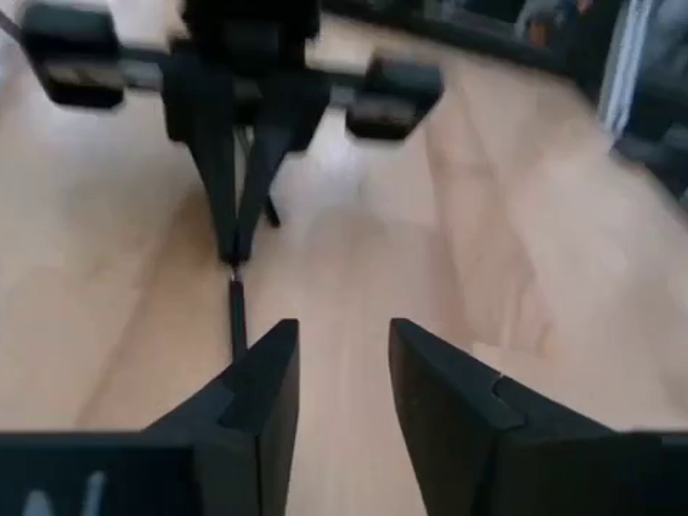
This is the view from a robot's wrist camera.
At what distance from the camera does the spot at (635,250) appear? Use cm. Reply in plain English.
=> From where the picture was taken, the spot at (635,250) is about 31.2 cm away.
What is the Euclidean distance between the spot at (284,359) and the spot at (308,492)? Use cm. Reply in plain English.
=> The spot at (308,492) lies at a distance from the spot at (284,359) of about 8.0 cm.
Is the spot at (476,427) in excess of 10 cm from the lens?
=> no
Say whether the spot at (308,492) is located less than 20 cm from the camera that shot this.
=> yes
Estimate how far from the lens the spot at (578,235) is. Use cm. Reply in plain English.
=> Along the camera's viewing axis, the spot at (578,235) is 30.5 cm out.
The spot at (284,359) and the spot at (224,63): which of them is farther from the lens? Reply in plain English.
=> Checking the spot at (284,359) against the spot at (224,63), the farther from the camera turns out to be the spot at (224,63).
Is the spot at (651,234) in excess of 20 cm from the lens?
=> yes
